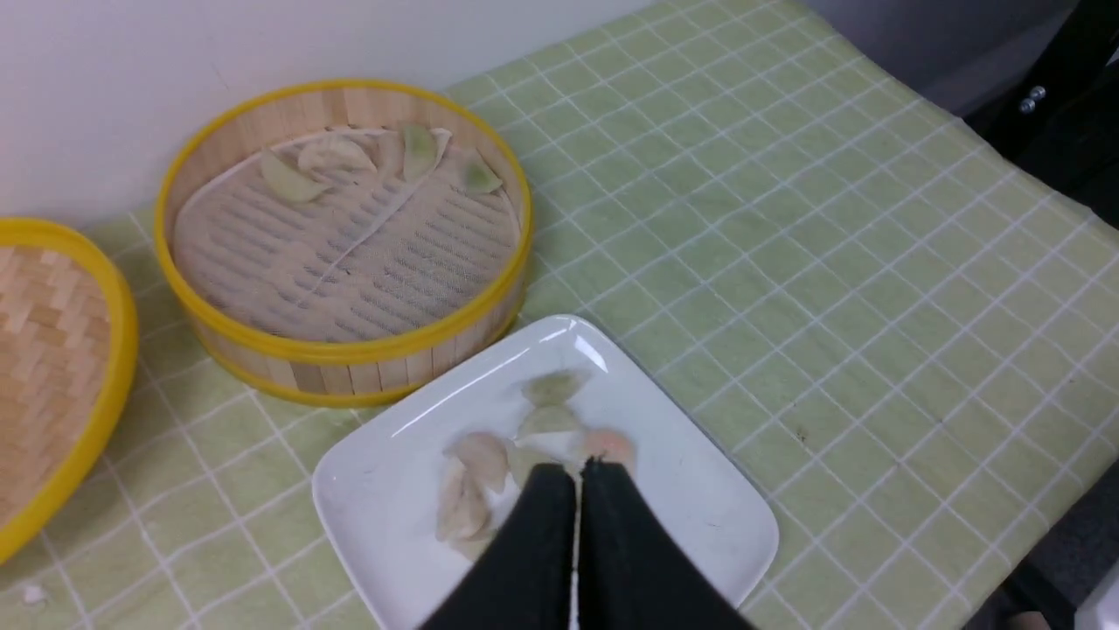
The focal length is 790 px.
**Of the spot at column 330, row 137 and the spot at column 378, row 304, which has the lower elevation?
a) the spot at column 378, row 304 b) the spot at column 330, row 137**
a

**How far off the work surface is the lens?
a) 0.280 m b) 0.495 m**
b

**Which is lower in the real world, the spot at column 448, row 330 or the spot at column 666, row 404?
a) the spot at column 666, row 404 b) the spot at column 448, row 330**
a

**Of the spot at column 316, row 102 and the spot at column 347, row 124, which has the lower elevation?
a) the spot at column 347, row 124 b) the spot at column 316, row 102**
a

